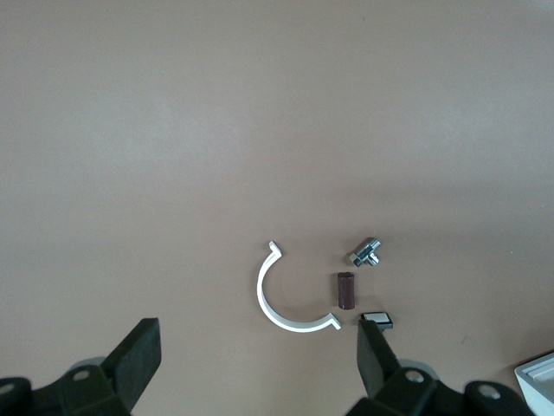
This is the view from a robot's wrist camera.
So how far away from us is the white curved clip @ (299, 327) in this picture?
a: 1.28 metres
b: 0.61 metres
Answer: b
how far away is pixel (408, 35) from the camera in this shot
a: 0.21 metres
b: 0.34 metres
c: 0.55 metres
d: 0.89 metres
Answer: c
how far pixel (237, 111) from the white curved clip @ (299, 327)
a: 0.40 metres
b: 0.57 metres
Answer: a
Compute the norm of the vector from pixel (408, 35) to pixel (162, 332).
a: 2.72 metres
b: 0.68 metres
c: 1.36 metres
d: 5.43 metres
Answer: b
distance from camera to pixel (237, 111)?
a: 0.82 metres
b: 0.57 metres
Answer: b
